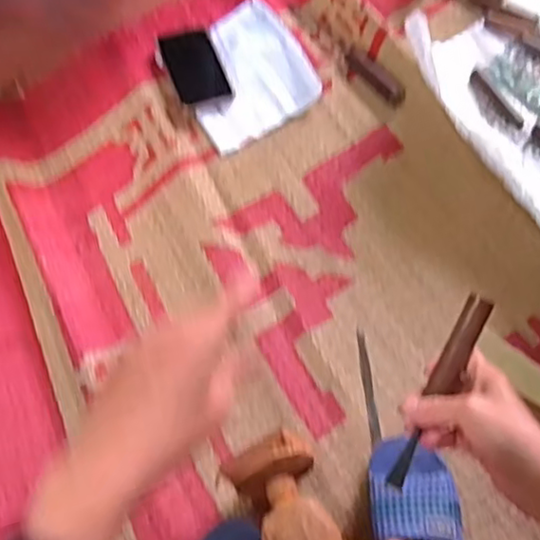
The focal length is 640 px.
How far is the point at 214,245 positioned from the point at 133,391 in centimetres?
46.0

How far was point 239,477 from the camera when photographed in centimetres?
61.5

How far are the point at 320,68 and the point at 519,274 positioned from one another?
41.3 centimetres

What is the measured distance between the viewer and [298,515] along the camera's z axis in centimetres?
58.3

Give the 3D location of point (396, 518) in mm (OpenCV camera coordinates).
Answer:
(118, 232, 579)

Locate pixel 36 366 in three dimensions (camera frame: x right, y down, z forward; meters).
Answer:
(-0.251, 0.111, 0.790)

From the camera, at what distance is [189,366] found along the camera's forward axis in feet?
1.252

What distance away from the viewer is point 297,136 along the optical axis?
875mm

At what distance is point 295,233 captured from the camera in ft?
2.636

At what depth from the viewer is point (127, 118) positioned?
938 millimetres

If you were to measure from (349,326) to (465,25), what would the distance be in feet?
1.556

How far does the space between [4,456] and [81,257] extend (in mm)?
241

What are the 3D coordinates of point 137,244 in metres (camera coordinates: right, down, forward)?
(-0.154, -0.029, 0.848)

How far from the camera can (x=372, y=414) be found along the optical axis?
67.9cm

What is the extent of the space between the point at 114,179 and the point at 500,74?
52.8 cm

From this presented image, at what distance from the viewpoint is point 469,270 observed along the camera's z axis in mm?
723

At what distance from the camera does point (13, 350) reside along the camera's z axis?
0.803 m
